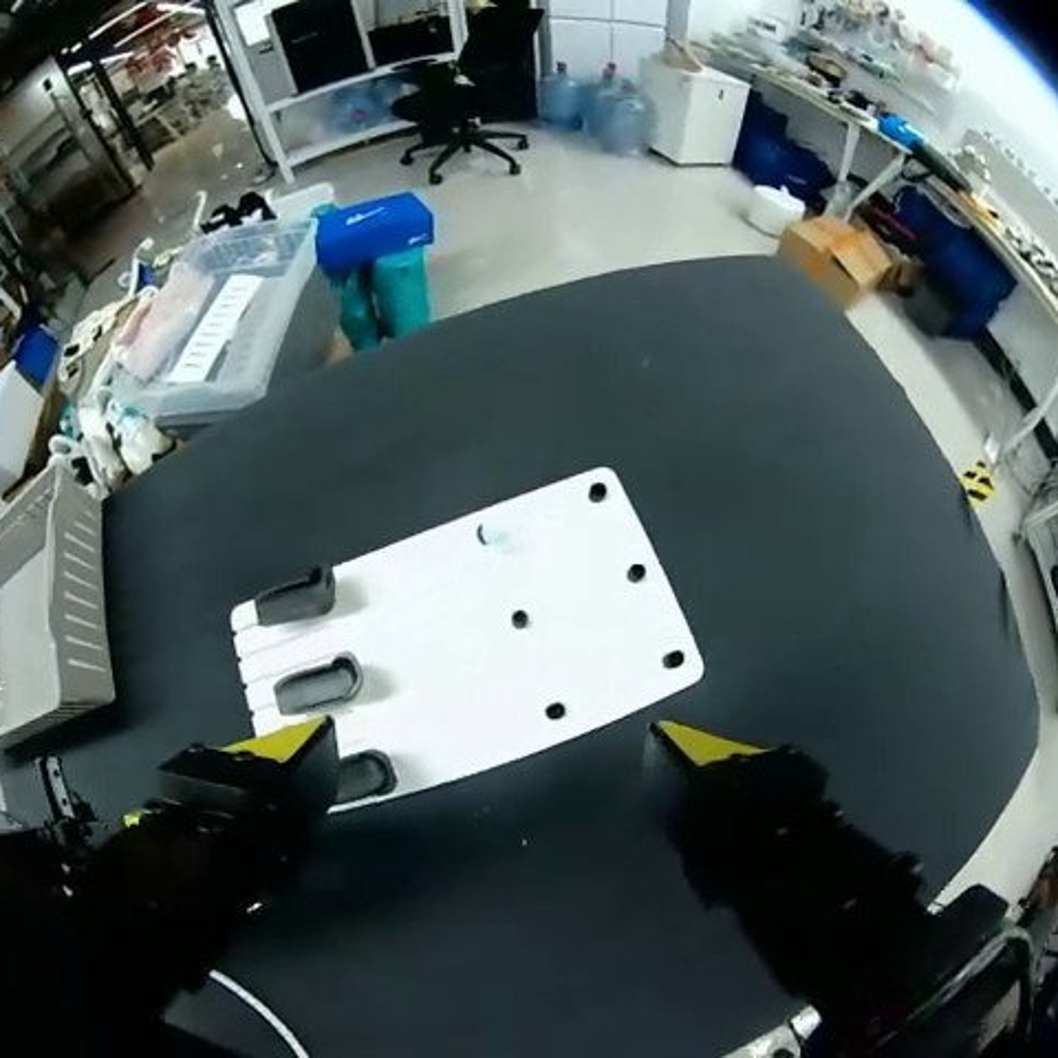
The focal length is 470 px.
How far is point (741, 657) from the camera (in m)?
0.276
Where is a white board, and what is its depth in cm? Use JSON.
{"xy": [455, 695], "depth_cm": 27.8}
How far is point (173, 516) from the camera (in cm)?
35.1
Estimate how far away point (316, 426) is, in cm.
36.2
